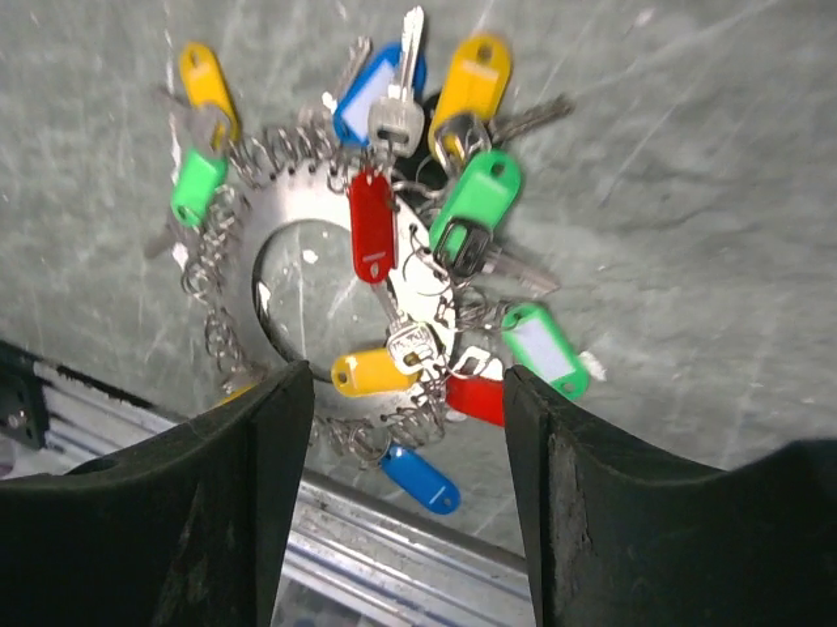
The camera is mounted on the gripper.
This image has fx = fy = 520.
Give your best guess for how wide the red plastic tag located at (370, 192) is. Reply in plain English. The red plastic tag located at (370, 192): about 0.8 inches.
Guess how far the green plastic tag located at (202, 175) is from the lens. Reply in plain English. The green plastic tag located at (202, 175) sits about 10.2 inches away.
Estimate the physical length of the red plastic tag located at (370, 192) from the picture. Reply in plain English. About 1.9 inches, I think.
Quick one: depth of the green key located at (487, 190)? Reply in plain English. Maybe 8.0 inches.
